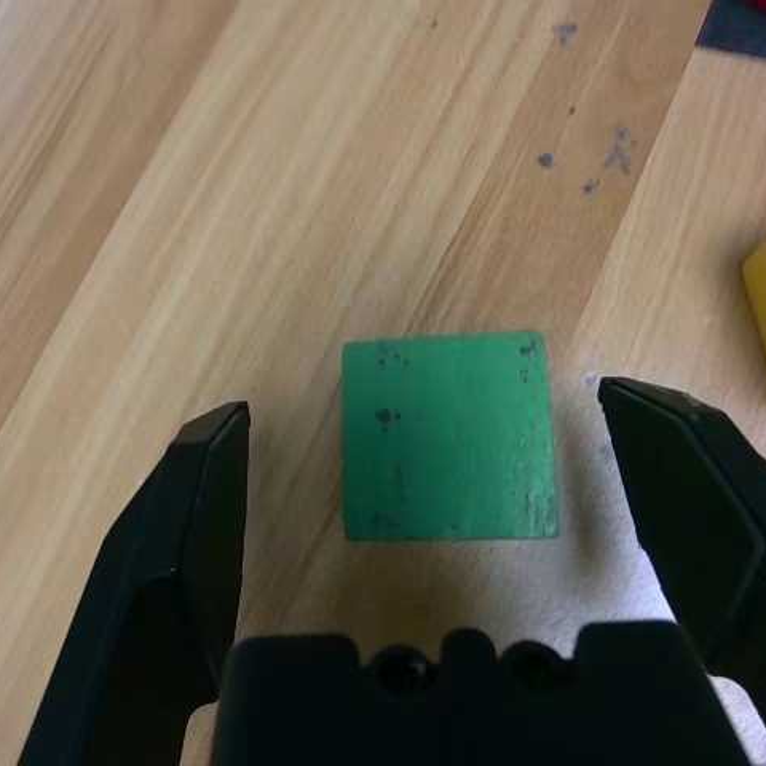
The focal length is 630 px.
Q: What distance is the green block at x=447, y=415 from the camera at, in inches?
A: 5.0 in
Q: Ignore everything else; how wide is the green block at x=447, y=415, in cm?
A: 4.1 cm
